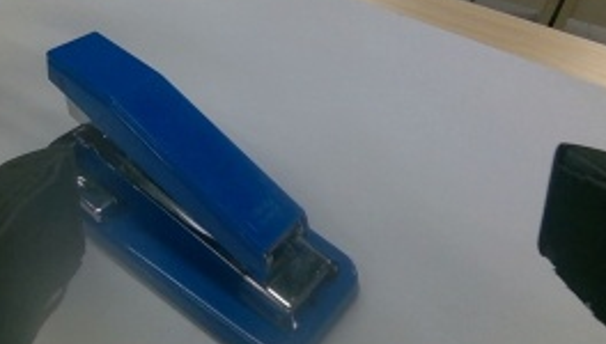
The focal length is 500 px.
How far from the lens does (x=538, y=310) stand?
188 millimetres

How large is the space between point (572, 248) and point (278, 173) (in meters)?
0.149

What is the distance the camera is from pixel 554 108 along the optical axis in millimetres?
277

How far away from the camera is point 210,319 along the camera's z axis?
0.537 feet

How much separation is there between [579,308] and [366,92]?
13.9 cm

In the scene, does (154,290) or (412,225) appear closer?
(154,290)

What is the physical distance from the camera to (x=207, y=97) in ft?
0.843

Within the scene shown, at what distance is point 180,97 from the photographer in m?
0.170

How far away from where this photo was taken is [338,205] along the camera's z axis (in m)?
0.213

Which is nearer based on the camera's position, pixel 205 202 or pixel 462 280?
pixel 205 202

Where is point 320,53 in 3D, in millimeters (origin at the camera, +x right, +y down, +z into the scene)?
(10, -71, 296)

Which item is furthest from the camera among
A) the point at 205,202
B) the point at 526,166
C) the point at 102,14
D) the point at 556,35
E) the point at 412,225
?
the point at 556,35

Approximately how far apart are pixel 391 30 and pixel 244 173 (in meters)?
0.199

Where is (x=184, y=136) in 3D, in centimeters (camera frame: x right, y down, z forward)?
(-3.9, -1.2, 16.3)

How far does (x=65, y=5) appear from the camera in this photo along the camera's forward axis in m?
0.313

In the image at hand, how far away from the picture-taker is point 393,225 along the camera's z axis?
209 millimetres

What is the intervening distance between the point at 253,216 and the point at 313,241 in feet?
0.119

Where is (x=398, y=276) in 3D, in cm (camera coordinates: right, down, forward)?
(3.5, 3.8, 19.2)

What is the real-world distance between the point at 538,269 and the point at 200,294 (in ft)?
0.420

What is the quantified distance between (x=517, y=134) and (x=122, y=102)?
0.634ft

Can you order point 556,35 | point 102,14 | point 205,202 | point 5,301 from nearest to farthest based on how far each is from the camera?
point 5,301 < point 205,202 < point 102,14 < point 556,35

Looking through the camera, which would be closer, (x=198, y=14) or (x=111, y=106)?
(x=111, y=106)

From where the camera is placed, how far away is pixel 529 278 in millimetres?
197
